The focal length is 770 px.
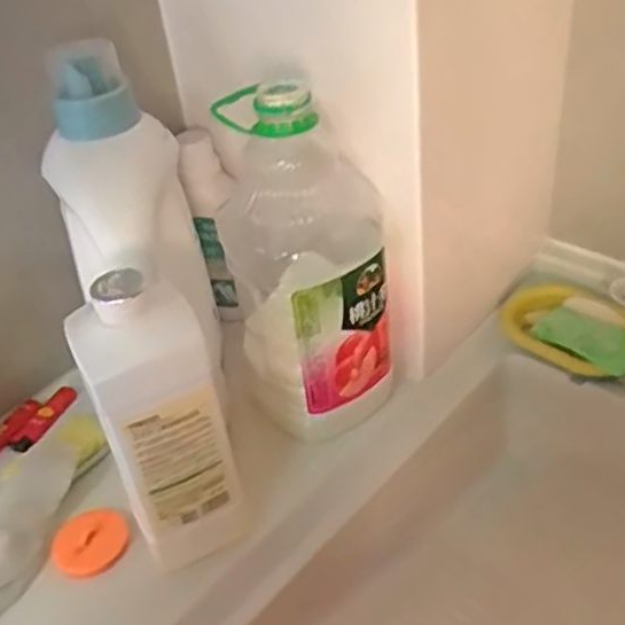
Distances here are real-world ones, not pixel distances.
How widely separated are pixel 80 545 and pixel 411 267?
0.337 meters

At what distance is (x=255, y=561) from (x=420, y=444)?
0.583 ft

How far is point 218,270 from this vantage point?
0.771 meters

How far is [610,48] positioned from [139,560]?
59.1 centimetres

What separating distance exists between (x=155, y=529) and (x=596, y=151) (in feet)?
1.746

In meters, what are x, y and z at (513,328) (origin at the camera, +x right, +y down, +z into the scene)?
(0.195, 0.016, 0.740)

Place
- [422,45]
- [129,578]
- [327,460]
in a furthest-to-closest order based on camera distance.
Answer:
[327,460] > [129,578] > [422,45]

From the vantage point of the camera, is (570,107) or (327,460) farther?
(570,107)

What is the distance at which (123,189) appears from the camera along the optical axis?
1.893ft

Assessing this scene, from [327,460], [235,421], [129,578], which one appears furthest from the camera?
[235,421]

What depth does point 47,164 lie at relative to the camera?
1.926 ft

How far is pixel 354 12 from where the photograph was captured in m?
0.689

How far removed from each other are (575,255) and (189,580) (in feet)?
1.560

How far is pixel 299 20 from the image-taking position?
0.688 m

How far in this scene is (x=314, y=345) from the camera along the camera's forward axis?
0.593m

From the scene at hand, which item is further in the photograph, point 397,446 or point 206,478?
point 397,446

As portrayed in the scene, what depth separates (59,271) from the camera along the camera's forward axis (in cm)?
69.0

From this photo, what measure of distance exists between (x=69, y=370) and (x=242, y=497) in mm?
245

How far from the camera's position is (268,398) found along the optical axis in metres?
0.642

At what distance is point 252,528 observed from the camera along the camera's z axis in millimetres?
602

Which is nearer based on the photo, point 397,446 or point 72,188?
point 72,188

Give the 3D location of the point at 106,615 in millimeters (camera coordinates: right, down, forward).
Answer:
(-150, 220, 565)

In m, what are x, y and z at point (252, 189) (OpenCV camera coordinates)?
(-0.044, -0.091, 0.567)
